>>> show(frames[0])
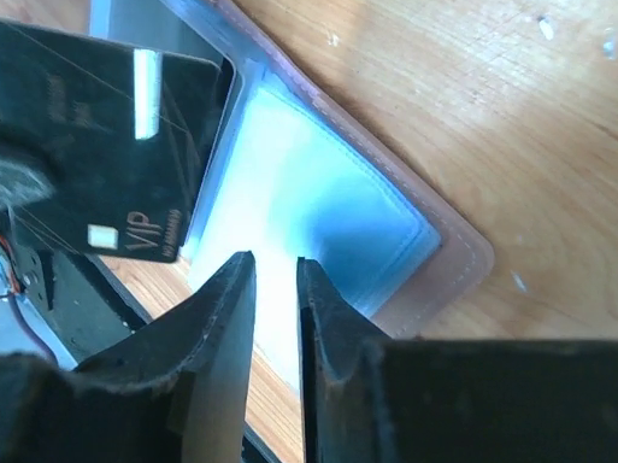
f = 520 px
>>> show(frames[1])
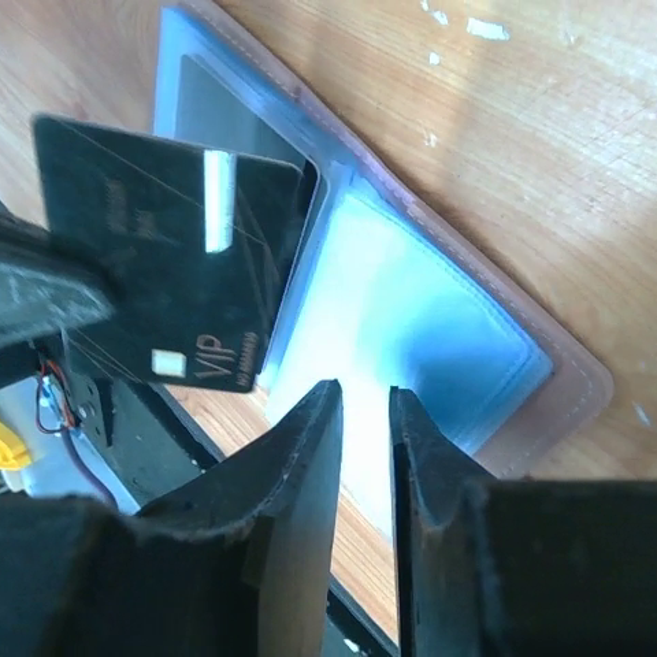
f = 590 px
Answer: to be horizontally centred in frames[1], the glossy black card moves right.
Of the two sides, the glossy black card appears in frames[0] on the left.
